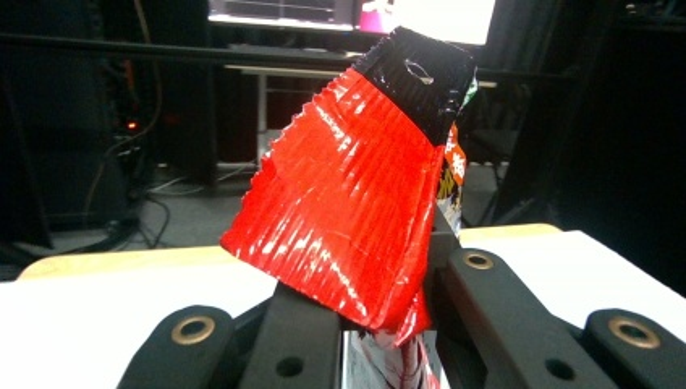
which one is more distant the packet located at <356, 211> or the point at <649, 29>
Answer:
point at <649, 29>
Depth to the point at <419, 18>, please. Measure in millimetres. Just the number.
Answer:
1529
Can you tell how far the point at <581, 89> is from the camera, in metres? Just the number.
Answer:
1.263
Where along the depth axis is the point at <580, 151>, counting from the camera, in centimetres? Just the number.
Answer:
137.6
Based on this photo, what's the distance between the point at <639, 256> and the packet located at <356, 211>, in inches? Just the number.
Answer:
58.3
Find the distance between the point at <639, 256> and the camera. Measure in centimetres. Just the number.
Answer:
115.7
